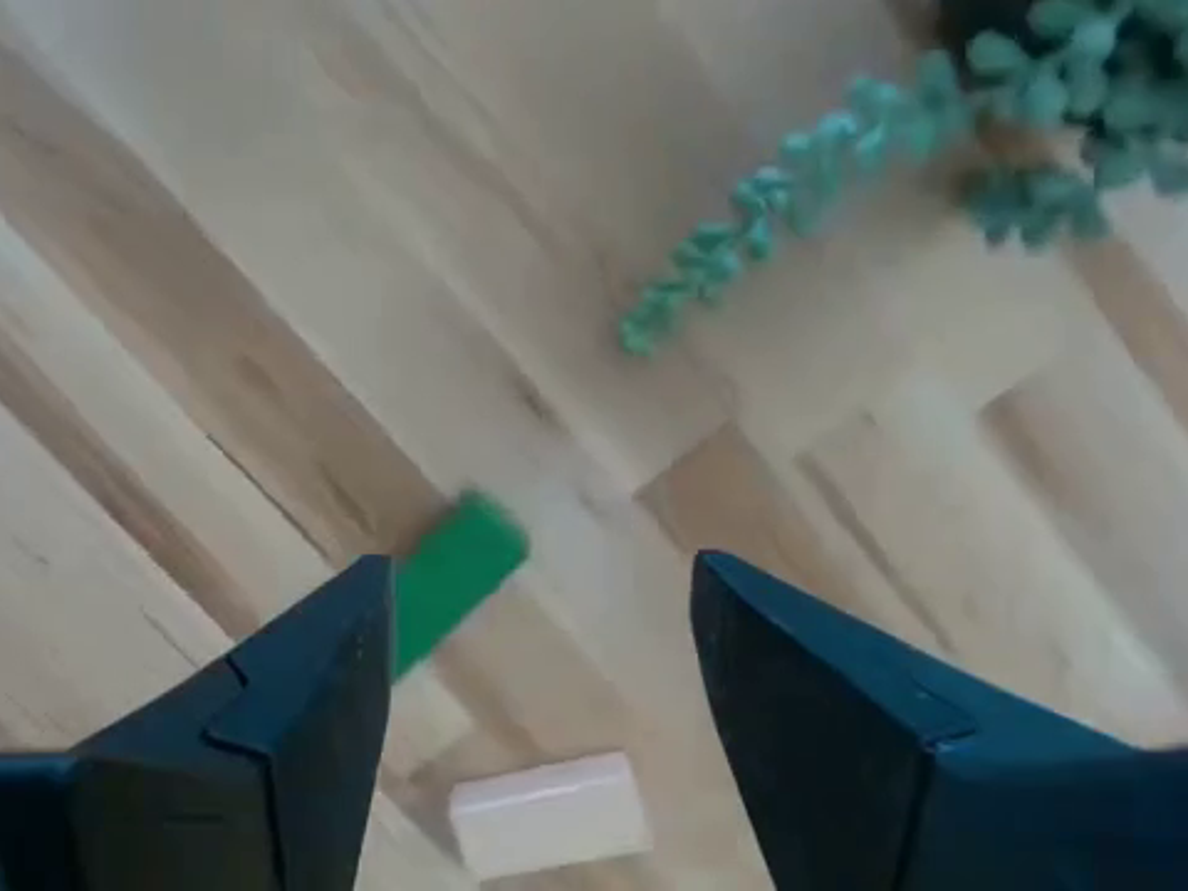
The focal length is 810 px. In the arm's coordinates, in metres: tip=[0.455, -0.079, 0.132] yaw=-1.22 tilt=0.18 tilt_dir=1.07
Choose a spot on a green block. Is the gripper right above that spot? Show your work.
Green block: pixel (469, 555)
Spot straight below the gripper: (567, 407)
Offset right in the image: about -0.028 m
Offset up in the image: about -0.044 m
Image right, in the arm's axes = (cos(yaw), sin(yaw)) = (cos(-1.22), sin(-1.22)) = (0.344, -0.939)
Image up, in the arm's axes = (-sin(yaw), cos(yaw)) = (0.939, 0.344)
Move = offset right * image right + offset up * image up = -0.028 * (0.344, -0.939) + (-0.044) * (0.939, 0.344) = (-0.051, 0.011) m
Goal = tip + move = (0.455, -0.079) + (-0.051, 0.011) = (0.404, -0.068) m
Length of the move = sqrt((-0.051)^2 + 0.011^2) = 0.052 m
Lined up (within 0.02 m)? 0.052 >= 0.02, so no
